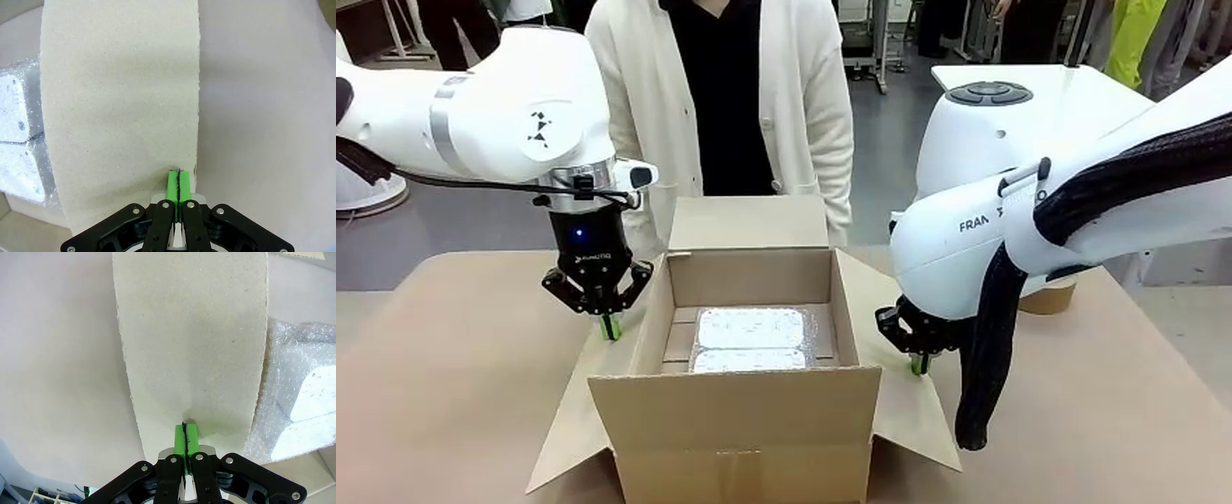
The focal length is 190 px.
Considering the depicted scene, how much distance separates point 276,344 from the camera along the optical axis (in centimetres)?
19.6

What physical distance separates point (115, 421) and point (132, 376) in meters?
0.14

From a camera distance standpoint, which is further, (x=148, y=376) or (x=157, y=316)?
(x=148, y=376)

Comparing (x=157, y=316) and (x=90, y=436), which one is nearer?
(x=157, y=316)

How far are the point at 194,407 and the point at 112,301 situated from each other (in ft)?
0.45

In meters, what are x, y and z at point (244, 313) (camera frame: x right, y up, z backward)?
(0.047, 0.040, -0.104)

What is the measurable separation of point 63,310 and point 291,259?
266mm

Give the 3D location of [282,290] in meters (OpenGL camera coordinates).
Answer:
(0.128, 0.100, -0.167)

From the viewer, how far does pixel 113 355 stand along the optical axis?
211 mm

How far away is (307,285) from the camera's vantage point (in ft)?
0.52

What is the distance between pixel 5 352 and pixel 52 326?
0.11m

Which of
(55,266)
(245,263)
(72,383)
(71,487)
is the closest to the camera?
(245,263)

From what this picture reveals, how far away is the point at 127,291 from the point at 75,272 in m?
0.11

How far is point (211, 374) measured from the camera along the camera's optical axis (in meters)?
0.12

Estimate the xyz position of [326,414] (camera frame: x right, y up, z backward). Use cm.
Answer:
(19.1, -4.2, -16.7)

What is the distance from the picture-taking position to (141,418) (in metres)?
0.15

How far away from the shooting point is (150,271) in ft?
0.33

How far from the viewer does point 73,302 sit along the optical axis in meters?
0.18

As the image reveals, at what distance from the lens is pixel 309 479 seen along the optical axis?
25.3 centimetres

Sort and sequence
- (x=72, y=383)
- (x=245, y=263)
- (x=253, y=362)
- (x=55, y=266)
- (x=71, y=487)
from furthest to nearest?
(x=71, y=487), (x=72, y=383), (x=55, y=266), (x=253, y=362), (x=245, y=263)

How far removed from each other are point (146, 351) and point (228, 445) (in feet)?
0.34

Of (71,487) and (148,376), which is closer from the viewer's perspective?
(148,376)

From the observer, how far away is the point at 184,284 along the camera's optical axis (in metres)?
0.10
